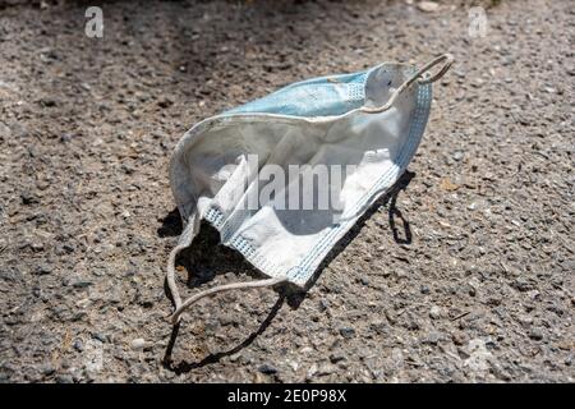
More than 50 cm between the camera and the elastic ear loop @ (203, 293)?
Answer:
yep
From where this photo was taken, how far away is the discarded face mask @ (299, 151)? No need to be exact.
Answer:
70 cm
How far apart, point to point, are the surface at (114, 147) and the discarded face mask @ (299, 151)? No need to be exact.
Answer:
15 cm
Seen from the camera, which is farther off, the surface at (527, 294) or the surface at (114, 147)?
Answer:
the surface at (114, 147)
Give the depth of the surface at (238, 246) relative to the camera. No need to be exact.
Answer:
66 cm
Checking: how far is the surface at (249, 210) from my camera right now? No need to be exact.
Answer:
68 cm
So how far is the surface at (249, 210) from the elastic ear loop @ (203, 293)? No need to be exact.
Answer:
8 cm
